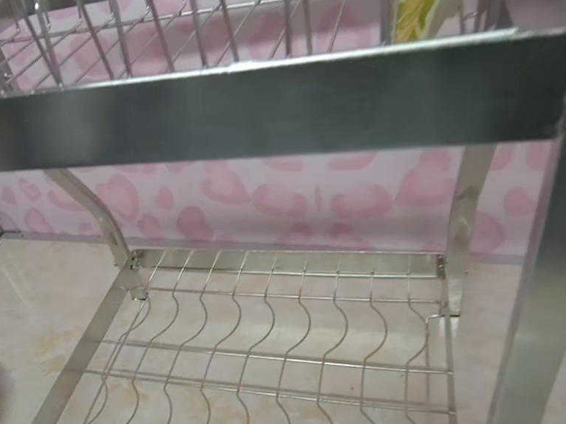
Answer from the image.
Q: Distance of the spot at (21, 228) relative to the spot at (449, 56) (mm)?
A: 854
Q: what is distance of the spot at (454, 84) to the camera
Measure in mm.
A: 162
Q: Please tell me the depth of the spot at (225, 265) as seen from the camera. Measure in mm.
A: 615
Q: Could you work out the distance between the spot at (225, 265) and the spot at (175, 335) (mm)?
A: 103
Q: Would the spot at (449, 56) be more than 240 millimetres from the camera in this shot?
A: nope
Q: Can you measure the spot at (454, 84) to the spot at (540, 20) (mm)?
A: 29
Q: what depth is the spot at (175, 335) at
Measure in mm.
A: 573
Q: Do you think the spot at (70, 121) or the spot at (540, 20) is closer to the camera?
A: spot at (540, 20)
